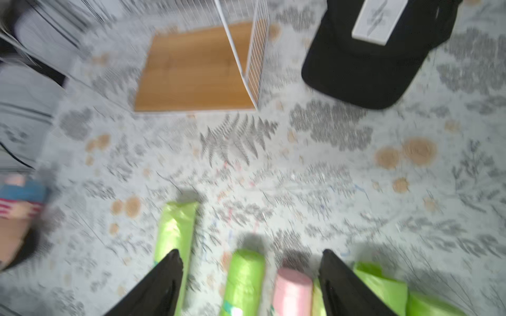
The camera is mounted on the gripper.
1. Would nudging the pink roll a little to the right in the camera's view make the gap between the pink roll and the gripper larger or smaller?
Larger.
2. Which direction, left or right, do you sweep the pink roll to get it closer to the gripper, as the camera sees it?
Left.
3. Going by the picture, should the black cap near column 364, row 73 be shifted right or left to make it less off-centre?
Left.
